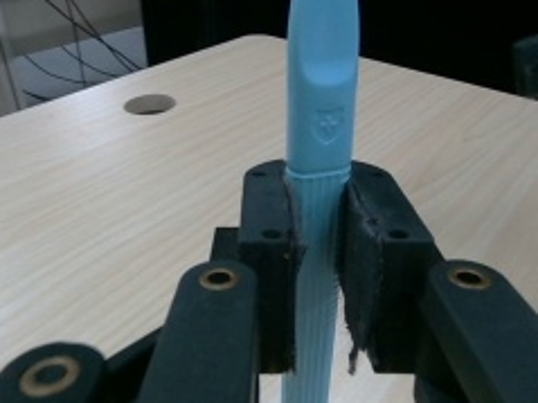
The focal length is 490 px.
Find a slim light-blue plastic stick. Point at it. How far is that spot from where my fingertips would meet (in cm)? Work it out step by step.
Where the fingertips would meet: pixel (316, 199), depth: about 11.4 cm
Slim light-blue plastic stick: pixel (323, 21), depth: about 7.1 cm
Forward = object depth - fingertip depth = 7.1 - 11.4 = -4.3 cm
Right of the fingertips: about -0.3 cm
Down from the fingertips: about -2.9 cm
Distance = sqrt(forward^2 + right^2 + down^2) = sqrt((-4.3)^2 + (-0.3)^2 + (-2.9)^2) = 5.2 cm
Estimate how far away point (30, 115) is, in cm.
44.8
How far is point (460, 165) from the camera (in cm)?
37.2
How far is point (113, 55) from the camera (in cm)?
176.5
